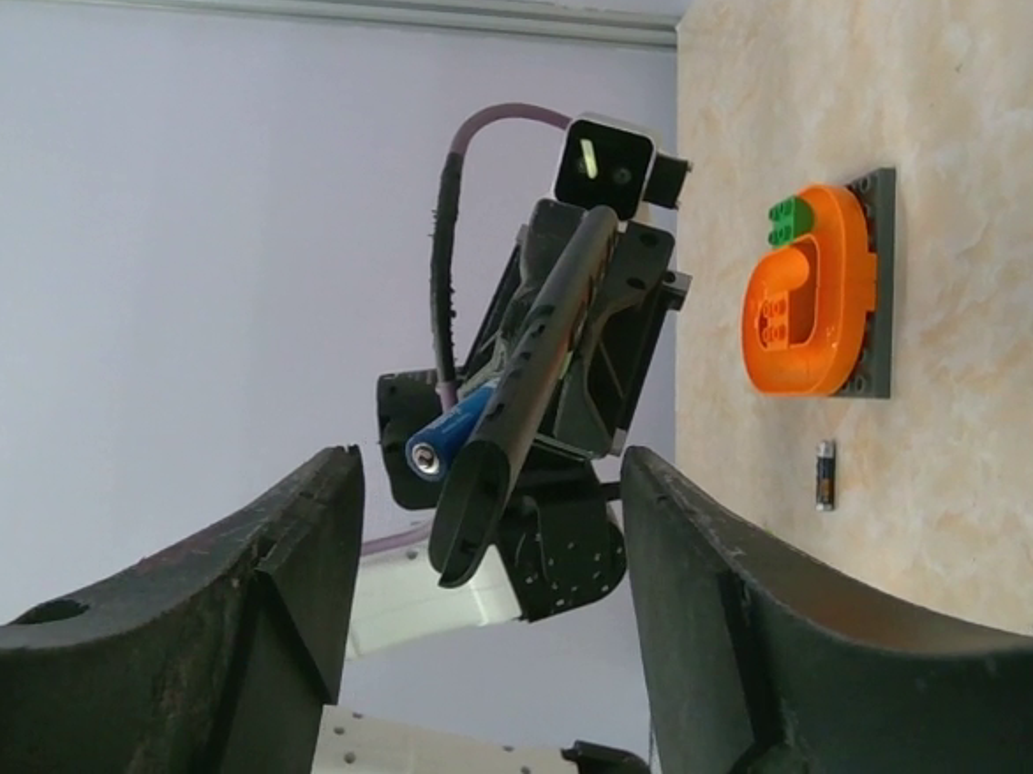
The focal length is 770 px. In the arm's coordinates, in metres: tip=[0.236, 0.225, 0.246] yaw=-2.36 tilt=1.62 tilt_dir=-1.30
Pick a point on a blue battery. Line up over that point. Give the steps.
Blue battery: at (432, 446)
Where the gripper would land: (487, 460)
Error right in the image: about 0.000 m
Error up in the image: about 0.006 m
Image right, in the arm's axes = (cos(yaw), sin(yaw)) = (cos(-2.36), sin(-2.36)) = (-0.710, -0.704)
Image up, in the arm's axes = (-sin(yaw), cos(yaw)) = (0.704, -0.710)
Move = error right * image right + error up * image up = 0.000 * (-0.710, -0.704) + 0.006 * (0.704, -0.710) = (0.004, -0.004) m
Goal = tip + move = (0.236, 0.225) + (0.004, -0.004) = (0.240, 0.221) m
Length of the move = sqrt(0.004^2 + (-0.004)^2) = 0.006 m
Lined up to begin with (within 0.02 m)? 0.006 < 0.02, so yes
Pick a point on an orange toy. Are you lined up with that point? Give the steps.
Orange toy: at (811, 288)
Where the gripper would land: (487, 460)
Error right in the image: about -0.032 m (measured parallel to the ground, though from here the point appears right of the landing spot)
Error up in the image: about 0.328 m
Image right, in the arm's axes = (cos(yaw), sin(yaw)) = (cos(-2.36), sin(-2.36)) = (-0.710, -0.704)
Image up, in the arm's axes = (-sin(yaw), cos(yaw)) = (0.704, -0.710)
Move = error right * image right + error up * image up = -0.032 * (-0.710, -0.704) + 0.328 * (0.704, -0.710) = (0.254, -0.210) m
Goal = tip + move = (0.236, 0.225) + (0.254, -0.210) = (0.490, 0.015) m
Length of the move = sqrt(0.254^2 + (-0.210)^2) = 0.330 m
Lined up (within 0.02 m)? 0.330 >= 0.02, so no
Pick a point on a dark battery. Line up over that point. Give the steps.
Dark battery: at (827, 446)
Where the gripper would land: (487, 460)
Error right in the image: about -0.121 m (measured parallel to the ground, though from here the point appears right of the landing spot)
Error up in the image: about 0.286 m
Image right, in the arm's axes = (cos(yaw), sin(yaw)) = (cos(-2.36), sin(-2.36)) = (-0.710, -0.704)
Image up, in the arm's axes = (-sin(yaw), cos(yaw)) = (0.704, -0.710)
Move = error right * image right + error up * image up = -0.121 * (-0.710, -0.704) + 0.286 * (0.704, -0.710) = (0.287, -0.118) m
Goal = tip + move = (0.236, 0.225) + (0.287, -0.118) = (0.523, 0.107) m
Length of the move = sqrt(0.287^2 + (-0.118)^2) = 0.310 m
Lined up to begin with (within 0.02 m)? 0.310 >= 0.02, so no
